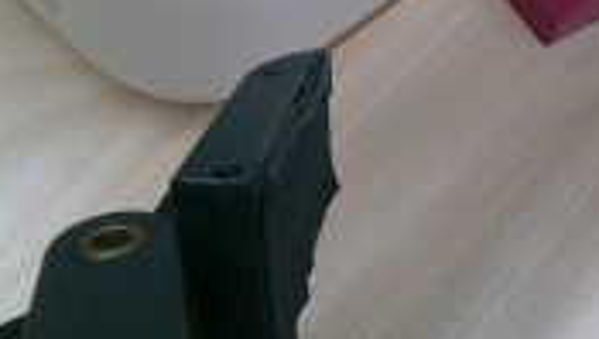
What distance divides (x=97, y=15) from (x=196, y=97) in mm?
33

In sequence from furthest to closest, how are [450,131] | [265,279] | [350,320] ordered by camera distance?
[450,131], [350,320], [265,279]

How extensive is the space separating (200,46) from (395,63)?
0.061m

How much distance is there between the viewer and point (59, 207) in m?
0.185

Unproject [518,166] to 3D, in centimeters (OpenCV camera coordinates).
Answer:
(5.7, -0.1, 19.0)

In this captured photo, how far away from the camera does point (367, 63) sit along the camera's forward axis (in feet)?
0.665

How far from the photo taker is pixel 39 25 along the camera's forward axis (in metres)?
0.206

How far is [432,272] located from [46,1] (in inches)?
4.19

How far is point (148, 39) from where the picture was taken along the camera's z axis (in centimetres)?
16.1

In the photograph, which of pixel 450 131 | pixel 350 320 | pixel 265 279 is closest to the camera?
pixel 265 279

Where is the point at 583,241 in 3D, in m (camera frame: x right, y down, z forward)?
(0.072, 0.019, 0.182)

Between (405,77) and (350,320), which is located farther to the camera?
(405,77)

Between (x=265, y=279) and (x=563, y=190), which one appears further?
(x=563, y=190)

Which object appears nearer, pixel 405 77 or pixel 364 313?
pixel 364 313

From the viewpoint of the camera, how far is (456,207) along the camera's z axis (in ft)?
0.608

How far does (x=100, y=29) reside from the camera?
0.162 meters

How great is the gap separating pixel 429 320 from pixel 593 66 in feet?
0.294

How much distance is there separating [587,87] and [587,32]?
2.0cm

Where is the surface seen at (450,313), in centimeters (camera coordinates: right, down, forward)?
(3.5, 3.3, 17.4)

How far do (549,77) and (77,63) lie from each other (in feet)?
0.415

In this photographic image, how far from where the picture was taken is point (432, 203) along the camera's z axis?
0.186 meters

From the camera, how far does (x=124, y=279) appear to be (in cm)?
7.1

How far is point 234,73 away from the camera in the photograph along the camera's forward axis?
0.175 m
